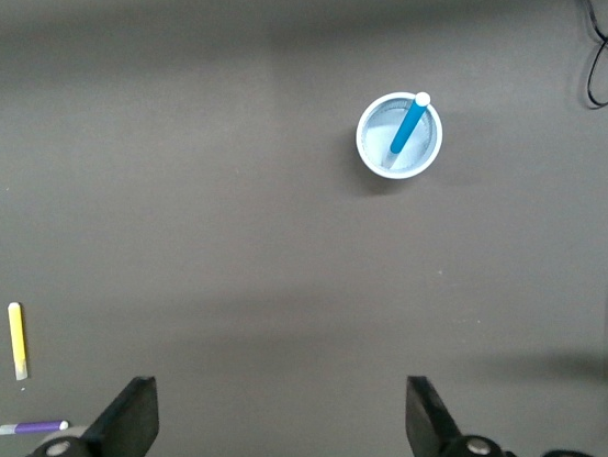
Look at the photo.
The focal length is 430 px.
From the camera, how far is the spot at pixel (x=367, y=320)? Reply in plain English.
The spot at pixel (x=367, y=320) sits 59.3cm from the camera.
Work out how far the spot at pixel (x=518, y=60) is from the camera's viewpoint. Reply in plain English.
The estimated depth of the spot at pixel (x=518, y=60) from the camera is 52.1cm.
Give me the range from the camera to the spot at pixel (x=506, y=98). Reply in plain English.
The z-distance from the camera to the spot at pixel (x=506, y=98) is 52.9cm.
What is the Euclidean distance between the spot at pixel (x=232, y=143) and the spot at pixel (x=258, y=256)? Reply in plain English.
The distance separating the spot at pixel (x=232, y=143) and the spot at pixel (x=258, y=256) is roughly 16.1cm.
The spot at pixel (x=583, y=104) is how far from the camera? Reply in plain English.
Looking through the camera, the spot at pixel (x=583, y=104) is about 51.7cm away.
